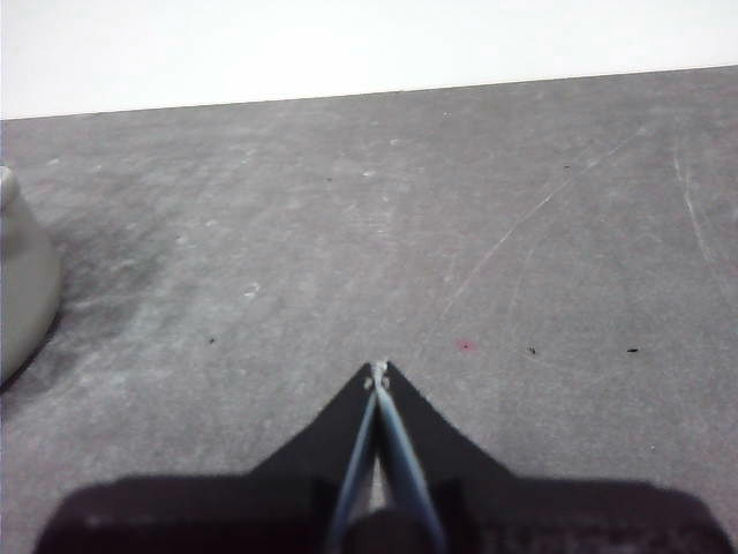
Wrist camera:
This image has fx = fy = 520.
Query: Of the two, the point at (399, 229) and the point at (370, 31), which one is farther back?
Result: The point at (370, 31) lies farther out.
Query: Pick the farther one: the point at (133, 406) or the point at (408, 489).
Result: It's the point at (133, 406).
Query: closest to cam between the point at (209, 448) and the point at (708, 304)?
Result: The point at (209, 448), by the look of it.
Query: how far between the point at (399, 229) and the point at (209, 448)
Result: About 22.5 centimetres, straight-line.
Query: Looking at this photo, what's the depth of the point at (155, 204)?
Result: Looks like 50.8 centimetres.
